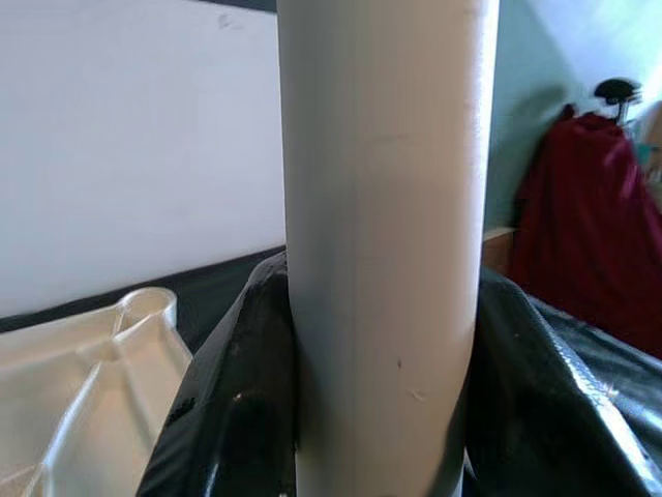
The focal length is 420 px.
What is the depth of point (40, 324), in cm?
49.1
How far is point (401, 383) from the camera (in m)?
0.06
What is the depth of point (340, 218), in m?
0.06
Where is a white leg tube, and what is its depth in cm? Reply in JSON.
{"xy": [387, 78], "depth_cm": 5.6}
